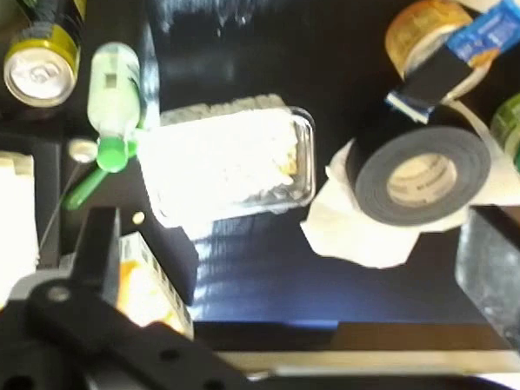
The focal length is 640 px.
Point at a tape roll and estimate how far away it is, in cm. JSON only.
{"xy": [419, 163], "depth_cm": 73.4}
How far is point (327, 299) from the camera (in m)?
0.947
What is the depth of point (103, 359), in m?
0.093
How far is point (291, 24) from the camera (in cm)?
65.5
